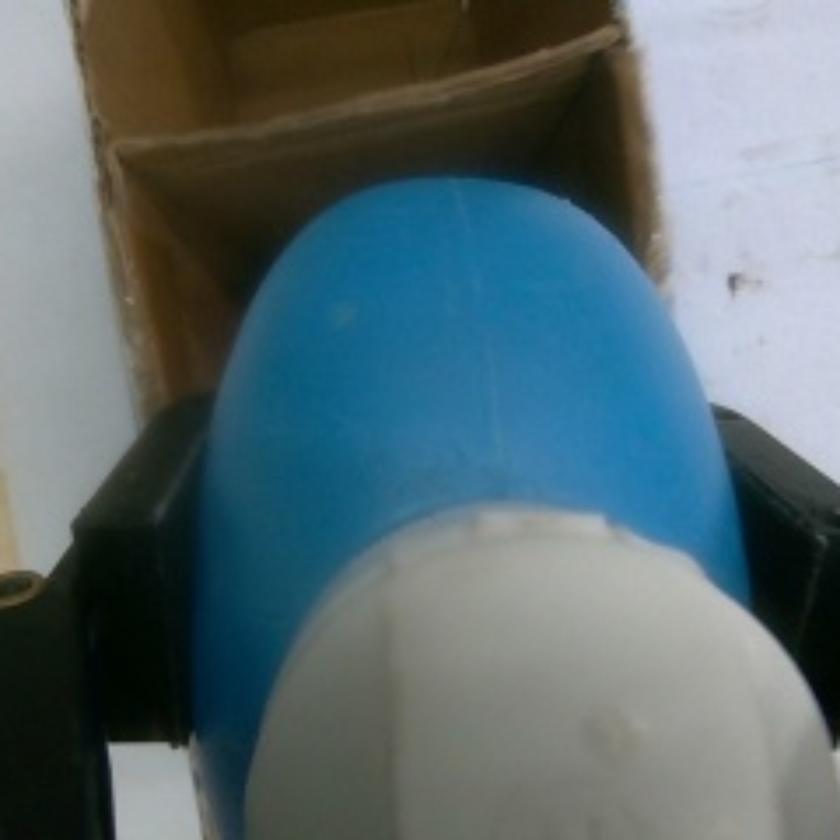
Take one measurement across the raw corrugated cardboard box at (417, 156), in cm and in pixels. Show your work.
True size ≈ 9.8 cm
Edge pixels: (107, 207), (643, 120)
Size in pixels = √((643 − 107)² + (207 − 120)²) = 543 px
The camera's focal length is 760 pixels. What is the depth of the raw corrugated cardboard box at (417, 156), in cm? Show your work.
Depth = focal length × true size / size in pixels = 760 × 9.8 / 543 = 13.7 cm
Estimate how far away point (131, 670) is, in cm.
7.7
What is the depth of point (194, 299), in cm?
17.6
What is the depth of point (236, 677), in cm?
7.3
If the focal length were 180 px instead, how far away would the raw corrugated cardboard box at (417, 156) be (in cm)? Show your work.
Depth = focal length × true size / size in pixels = 180 × 9.8 / 543 = 3.2 cm
